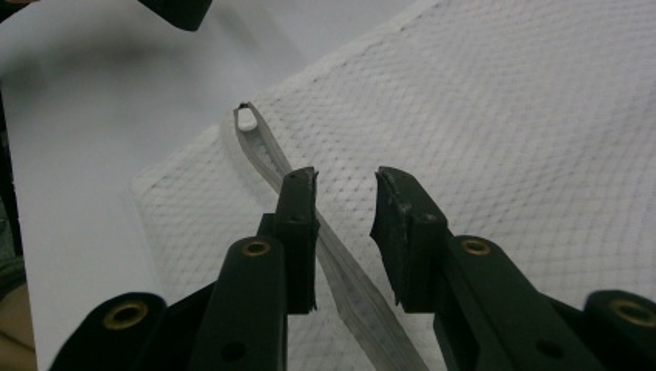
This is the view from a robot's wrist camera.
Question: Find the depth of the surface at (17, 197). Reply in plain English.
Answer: Depth: 22.4 cm.

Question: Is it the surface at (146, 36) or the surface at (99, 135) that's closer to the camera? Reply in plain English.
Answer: The surface at (99, 135), I think.

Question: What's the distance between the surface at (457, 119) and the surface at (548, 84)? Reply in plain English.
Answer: Around 5.2 cm.

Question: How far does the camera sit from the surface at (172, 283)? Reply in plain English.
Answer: Maybe 17.4 cm.

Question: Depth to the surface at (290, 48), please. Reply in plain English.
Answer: About 23.3 cm.

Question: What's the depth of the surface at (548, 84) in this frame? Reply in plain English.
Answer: Approximately 17.7 cm.

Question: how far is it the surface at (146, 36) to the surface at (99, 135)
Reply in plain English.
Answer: roughly 9.4 cm

